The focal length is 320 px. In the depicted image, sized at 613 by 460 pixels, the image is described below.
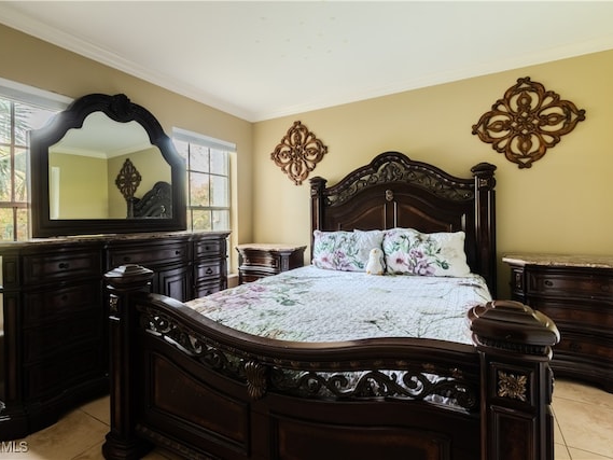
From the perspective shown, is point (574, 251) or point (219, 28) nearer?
point (219, 28)

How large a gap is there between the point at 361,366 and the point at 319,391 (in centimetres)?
21

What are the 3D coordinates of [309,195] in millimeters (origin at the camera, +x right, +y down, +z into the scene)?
(35, -416, 3817)

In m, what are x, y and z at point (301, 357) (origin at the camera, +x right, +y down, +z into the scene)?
(-0.02, 0.44, 1.08)

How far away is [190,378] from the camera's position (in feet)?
4.49

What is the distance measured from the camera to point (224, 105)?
147 inches

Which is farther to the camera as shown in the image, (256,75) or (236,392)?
(256,75)

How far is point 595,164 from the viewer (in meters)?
2.64

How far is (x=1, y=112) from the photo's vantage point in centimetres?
208

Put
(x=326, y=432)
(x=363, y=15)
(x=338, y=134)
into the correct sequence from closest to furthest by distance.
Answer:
(x=326, y=432) → (x=363, y=15) → (x=338, y=134)

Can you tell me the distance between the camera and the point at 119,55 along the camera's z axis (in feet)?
8.40

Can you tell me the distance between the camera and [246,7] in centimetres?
201

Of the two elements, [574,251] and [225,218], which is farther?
[225,218]

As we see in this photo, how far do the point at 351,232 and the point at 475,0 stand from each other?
200cm

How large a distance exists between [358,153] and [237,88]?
1.47m

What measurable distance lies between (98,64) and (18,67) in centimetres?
57

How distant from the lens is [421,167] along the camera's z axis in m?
3.11

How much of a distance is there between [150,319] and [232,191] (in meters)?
2.69

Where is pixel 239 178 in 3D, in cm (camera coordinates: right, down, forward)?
(-86, -66, 403)

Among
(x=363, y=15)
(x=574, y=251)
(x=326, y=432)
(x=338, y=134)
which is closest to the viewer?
(x=326, y=432)

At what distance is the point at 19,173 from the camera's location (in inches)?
85.1

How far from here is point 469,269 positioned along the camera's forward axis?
269 cm

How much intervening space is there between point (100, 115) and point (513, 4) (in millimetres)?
3119
